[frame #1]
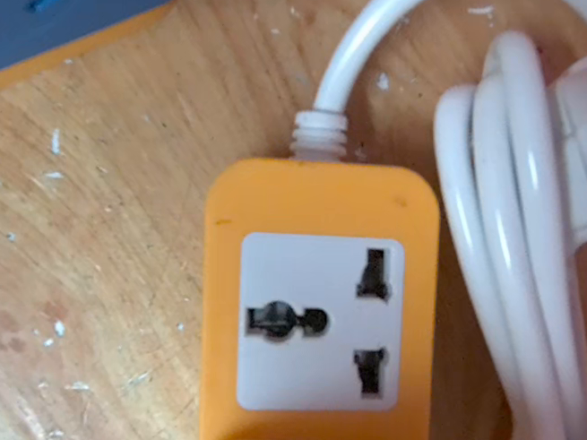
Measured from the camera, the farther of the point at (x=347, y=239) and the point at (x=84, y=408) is the point at (x=84, y=408).
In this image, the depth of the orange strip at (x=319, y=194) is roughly 0.121 m.
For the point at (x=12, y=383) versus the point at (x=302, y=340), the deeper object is the point at (x=12, y=383).
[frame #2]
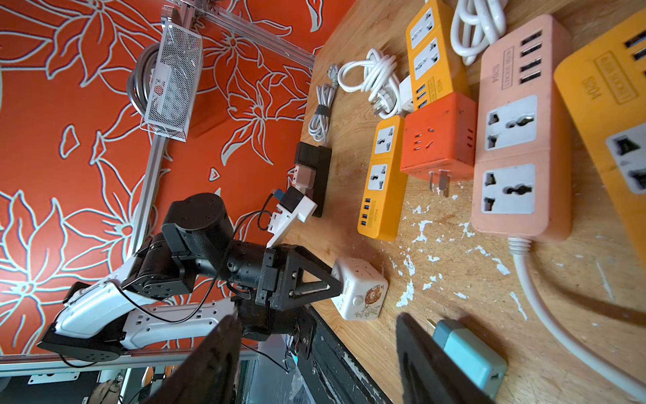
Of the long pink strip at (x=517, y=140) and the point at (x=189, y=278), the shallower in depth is the long pink strip at (x=517, y=140).
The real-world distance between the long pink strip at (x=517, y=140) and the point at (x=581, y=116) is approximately 0.033 m.
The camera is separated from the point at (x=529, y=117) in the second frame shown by 0.165 m.
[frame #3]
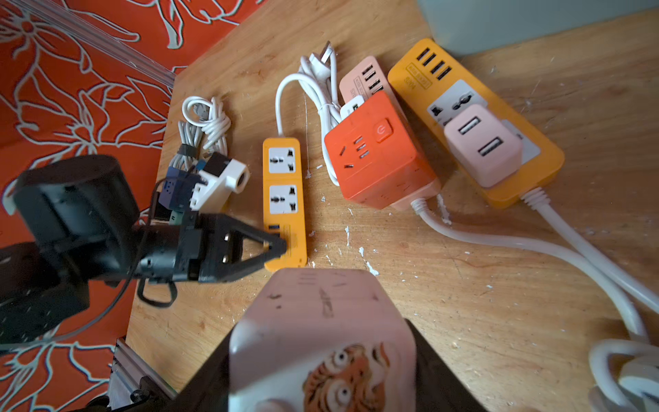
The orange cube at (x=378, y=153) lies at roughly 0.163 m from the camera.
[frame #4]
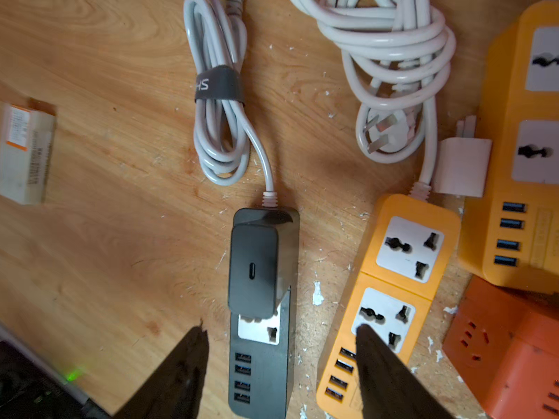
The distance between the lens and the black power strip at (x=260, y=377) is 0.187 m.
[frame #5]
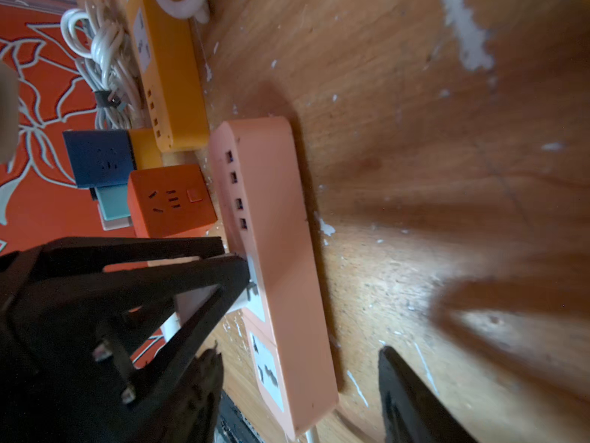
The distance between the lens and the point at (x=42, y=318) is 0.091 m.
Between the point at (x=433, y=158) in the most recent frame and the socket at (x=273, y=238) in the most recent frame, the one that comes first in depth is the point at (x=433, y=158) in the most recent frame.
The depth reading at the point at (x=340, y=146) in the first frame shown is 0.145 m.
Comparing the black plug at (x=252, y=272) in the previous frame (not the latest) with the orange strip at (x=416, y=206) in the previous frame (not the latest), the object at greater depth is the orange strip.
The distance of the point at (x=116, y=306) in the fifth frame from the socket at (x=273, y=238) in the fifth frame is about 0.071 m.
